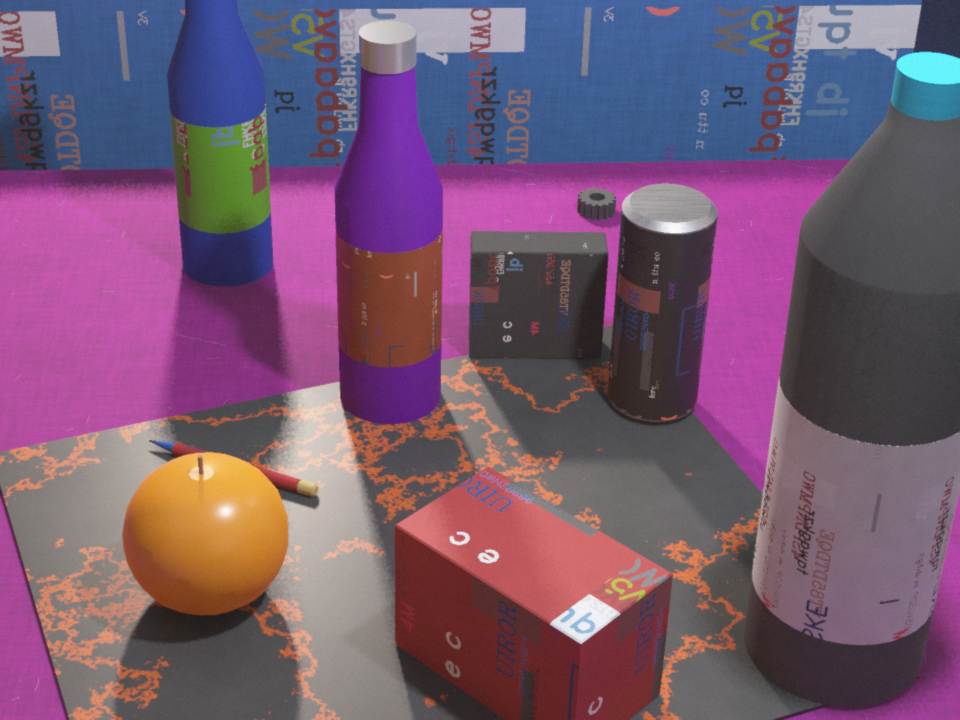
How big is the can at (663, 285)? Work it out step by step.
Physical size ≈ 14.0 cm
Opposite edges: (653, 422), (671, 184)
Size in pixels = √((671 − 653)² + (422 − 184)²) = 239 px
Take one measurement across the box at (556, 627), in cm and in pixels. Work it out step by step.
Physical size ≈ 14.6 cm
Opposite edges: (395, 533), (660, 688)
Size in pixels = √((660 − 395)² + (688 − 533)²) = 307 px
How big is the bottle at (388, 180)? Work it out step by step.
Physical size ≈ 23.5 cm
Opposite edges: (388, 21), (388, 423)
Size in pixels = 423 − 21 = 402 px
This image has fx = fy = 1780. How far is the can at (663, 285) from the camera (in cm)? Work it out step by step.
Depth = focal length × physical size / size in pixels = 1780 × 14.0 / 239 = 104.3 cm
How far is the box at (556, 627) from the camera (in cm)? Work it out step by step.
Depth = focal length × physical size / size in pixels = 1780 × 14.6 / 307 = 84.7 cm
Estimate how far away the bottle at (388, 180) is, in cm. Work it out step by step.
Depth = focal length × physical size / size in pixels = 1780 × 23.5 / 402 = 104.1 cm
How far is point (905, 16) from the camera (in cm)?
139.4
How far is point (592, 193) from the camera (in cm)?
125.2
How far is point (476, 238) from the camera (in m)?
1.062
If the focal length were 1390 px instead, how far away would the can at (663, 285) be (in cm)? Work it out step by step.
Depth = focal length × physical size / size in pixels = 1390 × 14.0 / 239 = 81.4 cm
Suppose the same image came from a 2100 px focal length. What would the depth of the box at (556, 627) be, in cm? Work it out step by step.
Depth = focal length × physical size / size in pixels = 2100 × 14.6 / 307 = 99.9 cm
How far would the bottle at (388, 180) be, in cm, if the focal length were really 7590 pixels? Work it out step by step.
Depth = focal length × physical size / size in pixels = 7590 × 23.5 / 402 = 443.7 cm
